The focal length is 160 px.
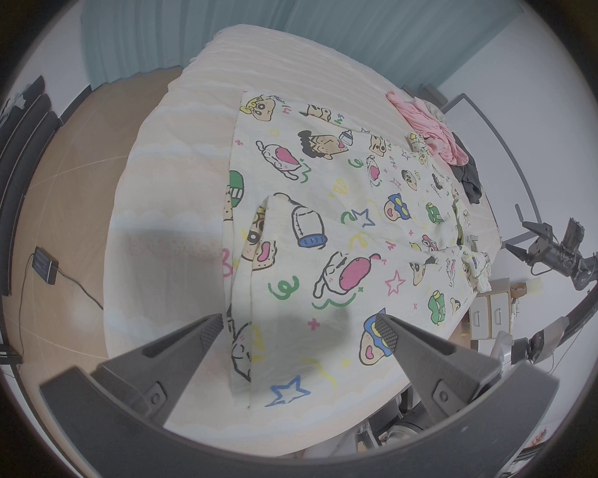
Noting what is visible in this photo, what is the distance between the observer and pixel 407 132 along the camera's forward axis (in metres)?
0.37

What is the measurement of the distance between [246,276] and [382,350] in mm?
129

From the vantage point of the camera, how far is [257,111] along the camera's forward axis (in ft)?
0.55

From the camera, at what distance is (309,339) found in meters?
0.10

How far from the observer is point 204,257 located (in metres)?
0.10

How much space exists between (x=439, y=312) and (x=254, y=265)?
23.5 centimetres

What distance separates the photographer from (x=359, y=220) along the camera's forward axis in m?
0.15

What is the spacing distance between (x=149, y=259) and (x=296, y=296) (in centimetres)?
10.8

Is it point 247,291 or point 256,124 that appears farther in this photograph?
point 256,124

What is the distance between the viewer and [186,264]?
0.317 ft

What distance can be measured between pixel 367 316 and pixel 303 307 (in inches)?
2.28

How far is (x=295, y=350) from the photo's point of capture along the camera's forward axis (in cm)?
9.2

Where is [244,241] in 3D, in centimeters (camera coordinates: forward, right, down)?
(11.0, -3.8, 0.1)

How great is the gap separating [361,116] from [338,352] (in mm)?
392

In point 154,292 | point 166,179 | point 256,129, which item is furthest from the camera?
point 256,129

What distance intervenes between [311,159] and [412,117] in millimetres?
567

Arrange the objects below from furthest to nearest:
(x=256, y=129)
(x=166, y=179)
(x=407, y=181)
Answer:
(x=407, y=181) > (x=256, y=129) > (x=166, y=179)

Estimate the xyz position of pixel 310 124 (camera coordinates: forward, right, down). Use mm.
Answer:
(192, 16, -156)

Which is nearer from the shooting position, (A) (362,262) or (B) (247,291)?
(B) (247,291)

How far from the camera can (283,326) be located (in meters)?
0.10

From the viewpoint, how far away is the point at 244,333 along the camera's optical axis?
88 mm

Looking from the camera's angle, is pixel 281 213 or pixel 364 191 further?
pixel 364 191

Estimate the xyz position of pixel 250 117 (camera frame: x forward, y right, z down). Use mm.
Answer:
(159, -57, -144)
